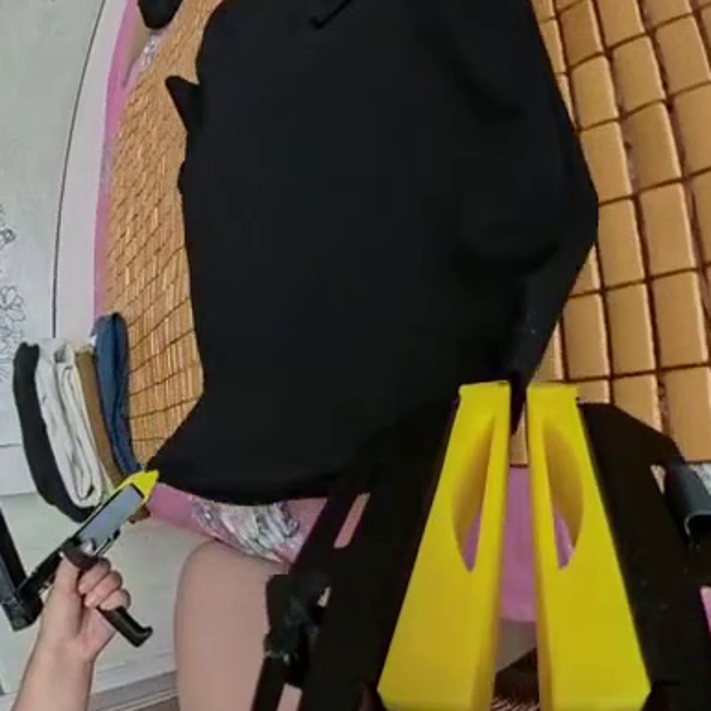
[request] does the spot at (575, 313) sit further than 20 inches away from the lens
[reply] no
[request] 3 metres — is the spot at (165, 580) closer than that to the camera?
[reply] yes
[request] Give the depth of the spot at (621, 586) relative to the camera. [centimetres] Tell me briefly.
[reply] The spot at (621, 586) lies at roughly 6.2 centimetres from the camera.
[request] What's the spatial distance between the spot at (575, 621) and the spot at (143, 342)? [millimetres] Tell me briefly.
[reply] Taking depth into account, the spot at (575, 621) and the spot at (143, 342) are 948 millimetres apart.
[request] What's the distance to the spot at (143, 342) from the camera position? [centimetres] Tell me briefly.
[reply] The distance between the lens and the spot at (143, 342) is 91.2 centimetres.
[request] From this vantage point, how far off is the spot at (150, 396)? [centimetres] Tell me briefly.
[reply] The depth of the spot at (150, 396) is 87.0 centimetres.
